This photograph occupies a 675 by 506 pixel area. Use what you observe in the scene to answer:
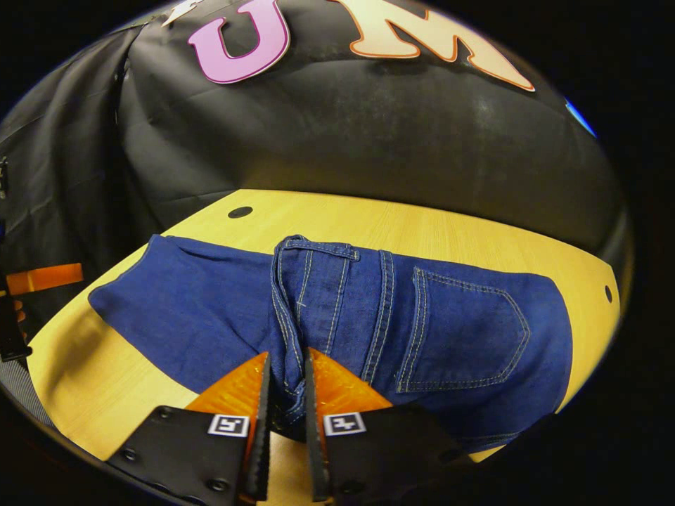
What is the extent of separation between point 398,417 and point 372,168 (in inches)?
18.47

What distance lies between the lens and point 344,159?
17.77 inches

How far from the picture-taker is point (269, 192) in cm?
54.9

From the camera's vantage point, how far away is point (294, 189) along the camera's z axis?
0.54 meters

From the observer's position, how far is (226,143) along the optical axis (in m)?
0.48

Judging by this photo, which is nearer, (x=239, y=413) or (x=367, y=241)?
(x=239, y=413)

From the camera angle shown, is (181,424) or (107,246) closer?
(181,424)

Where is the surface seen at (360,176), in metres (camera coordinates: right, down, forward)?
(0.055, -0.184, 0.471)

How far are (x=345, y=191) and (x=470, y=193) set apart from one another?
0.27 m

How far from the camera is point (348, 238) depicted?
1.159 feet

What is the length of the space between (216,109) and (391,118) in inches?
15.97

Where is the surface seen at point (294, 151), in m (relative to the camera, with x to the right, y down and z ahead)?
(-0.082, -0.260, 0.468)

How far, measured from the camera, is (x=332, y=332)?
165mm

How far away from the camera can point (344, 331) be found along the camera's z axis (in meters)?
0.17

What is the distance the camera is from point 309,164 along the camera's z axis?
484 mm

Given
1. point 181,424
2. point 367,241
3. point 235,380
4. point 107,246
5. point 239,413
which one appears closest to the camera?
point 181,424

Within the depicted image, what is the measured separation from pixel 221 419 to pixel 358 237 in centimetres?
32.4

